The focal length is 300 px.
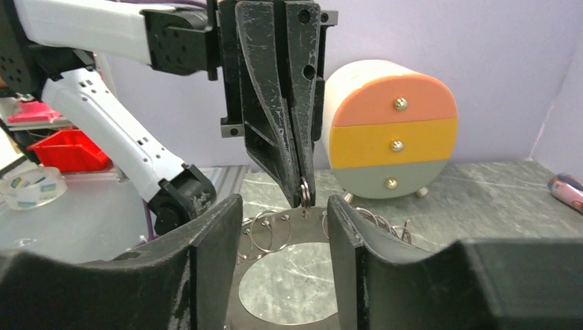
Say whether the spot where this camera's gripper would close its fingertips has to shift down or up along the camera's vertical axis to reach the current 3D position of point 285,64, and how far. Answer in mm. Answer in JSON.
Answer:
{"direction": "up", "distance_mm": 80}

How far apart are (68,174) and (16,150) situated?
0.796 m

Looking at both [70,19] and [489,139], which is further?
[489,139]

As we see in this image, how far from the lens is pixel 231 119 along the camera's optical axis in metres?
0.225

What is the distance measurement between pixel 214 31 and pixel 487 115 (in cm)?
67.2

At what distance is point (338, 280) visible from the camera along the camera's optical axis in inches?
4.33

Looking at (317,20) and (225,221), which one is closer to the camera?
(225,221)

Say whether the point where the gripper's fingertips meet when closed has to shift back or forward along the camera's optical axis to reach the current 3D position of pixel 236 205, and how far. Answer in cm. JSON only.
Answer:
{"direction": "back", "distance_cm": 1.8}

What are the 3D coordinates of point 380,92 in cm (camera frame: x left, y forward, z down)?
(-13.5, 48.2, -11.5)

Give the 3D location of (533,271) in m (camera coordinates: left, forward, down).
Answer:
(-0.025, 0.032, 0.012)

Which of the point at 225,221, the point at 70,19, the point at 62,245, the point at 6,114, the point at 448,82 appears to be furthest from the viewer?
the point at 6,114

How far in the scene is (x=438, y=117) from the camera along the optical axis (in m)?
0.505

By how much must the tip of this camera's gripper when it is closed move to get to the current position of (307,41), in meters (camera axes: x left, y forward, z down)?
(-0.012, 0.031, -0.092)

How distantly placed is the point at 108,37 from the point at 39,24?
0.328ft

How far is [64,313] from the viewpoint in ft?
0.131

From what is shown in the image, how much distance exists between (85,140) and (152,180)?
594 mm

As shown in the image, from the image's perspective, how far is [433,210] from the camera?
0.573 m

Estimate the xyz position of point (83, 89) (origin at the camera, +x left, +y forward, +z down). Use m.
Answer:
(0.281, 0.388, -0.098)

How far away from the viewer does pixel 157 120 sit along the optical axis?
70.3cm

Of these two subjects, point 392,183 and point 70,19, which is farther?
point 392,183

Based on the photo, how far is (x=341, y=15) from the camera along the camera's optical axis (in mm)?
590

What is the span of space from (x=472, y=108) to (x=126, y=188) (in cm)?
82.8

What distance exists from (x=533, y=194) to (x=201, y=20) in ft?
2.242

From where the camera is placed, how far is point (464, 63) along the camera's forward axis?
636 millimetres

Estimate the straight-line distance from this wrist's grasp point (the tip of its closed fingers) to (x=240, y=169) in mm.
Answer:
615

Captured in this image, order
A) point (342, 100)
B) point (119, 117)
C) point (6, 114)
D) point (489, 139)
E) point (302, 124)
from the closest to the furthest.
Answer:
point (302, 124) → point (119, 117) → point (342, 100) → point (489, 139) → point (6, 114)

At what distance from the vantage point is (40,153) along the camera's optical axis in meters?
0.756
